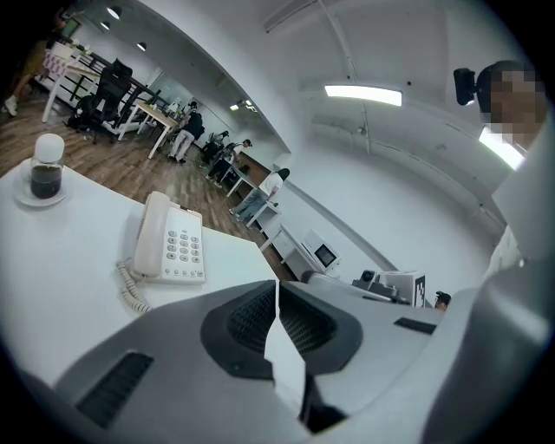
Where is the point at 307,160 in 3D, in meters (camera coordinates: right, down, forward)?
(0.728, -1.419, 2.993)

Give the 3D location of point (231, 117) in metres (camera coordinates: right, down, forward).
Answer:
(-2.019, -4.502, 4.761)

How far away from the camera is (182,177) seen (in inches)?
85.58

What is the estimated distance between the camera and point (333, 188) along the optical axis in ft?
7.902

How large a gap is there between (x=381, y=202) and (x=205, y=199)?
3.127 metres

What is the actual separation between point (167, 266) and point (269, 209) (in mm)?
3042

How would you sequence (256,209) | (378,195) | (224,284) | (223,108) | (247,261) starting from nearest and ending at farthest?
(224,284) < (247,261) < (378,195) < (256,209) < (223,108)

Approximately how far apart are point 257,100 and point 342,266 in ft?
11.242

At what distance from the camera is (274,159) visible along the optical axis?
3.743 metres

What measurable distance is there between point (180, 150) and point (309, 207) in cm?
318.3

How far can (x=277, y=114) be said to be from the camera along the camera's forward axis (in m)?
2.395

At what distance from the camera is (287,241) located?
2.656 metres

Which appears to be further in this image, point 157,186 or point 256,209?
point 256,209

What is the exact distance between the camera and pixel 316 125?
275.1 cm

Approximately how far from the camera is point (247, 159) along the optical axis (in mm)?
4527

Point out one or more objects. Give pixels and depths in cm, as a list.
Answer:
- telephone [170,247]: 22.0 cm

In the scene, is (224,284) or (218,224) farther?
(218,224)

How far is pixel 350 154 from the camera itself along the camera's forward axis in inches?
94.14
